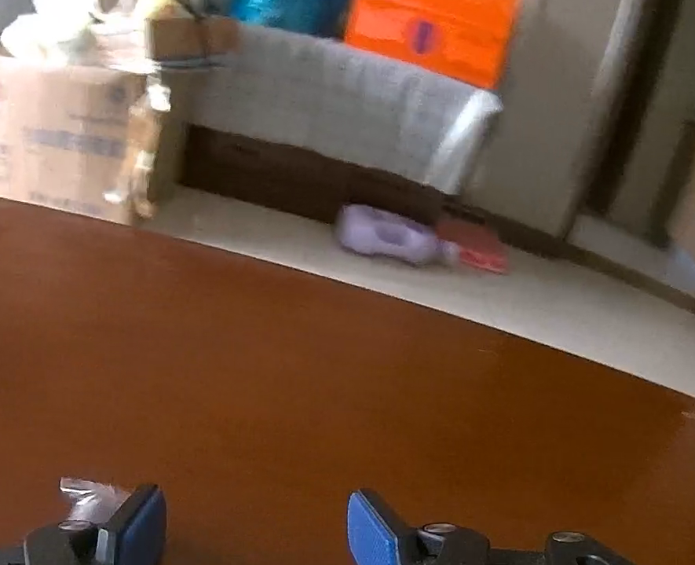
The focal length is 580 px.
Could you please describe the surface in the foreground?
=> It is a smooth, reddish-brown surface that looks like a wooden tabletop.
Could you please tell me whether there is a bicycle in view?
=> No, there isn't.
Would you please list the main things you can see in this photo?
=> I can see a brown tabletop, two gripper fingers, a piece of clear plastic, a cardboard box, a bright orange item, a purple bottle-like object and a red item on the floor.
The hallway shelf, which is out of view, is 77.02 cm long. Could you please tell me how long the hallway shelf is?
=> 77.02 cm
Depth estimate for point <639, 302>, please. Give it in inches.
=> 80.7
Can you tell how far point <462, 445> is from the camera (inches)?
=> 9.6
